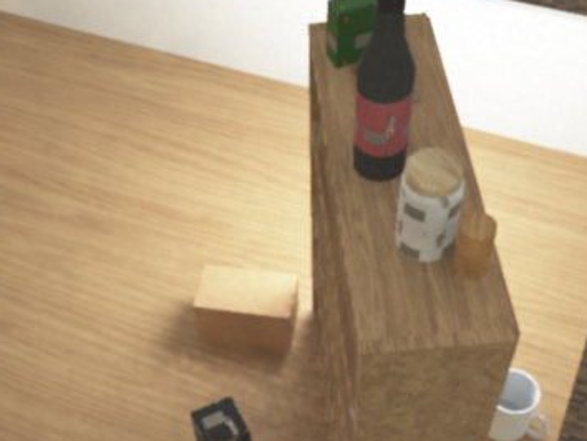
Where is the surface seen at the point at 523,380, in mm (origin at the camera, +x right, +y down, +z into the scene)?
(382, 266, 1520)

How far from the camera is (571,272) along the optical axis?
176.7cm

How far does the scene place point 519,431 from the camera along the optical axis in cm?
151.5

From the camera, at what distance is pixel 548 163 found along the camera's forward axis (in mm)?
1955

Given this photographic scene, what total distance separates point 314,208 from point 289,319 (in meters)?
0.25

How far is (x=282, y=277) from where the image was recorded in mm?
1655

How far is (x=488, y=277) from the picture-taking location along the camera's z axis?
0.96 meters

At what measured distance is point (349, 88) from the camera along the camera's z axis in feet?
3.78

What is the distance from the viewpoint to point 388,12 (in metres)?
0.90

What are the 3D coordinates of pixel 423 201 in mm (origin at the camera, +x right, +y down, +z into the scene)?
(125, -17, 899)

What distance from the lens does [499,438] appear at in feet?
5.02

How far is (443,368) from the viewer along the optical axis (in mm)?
932

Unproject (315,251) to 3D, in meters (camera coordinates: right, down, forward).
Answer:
(0.038, 0.053, 1.569)
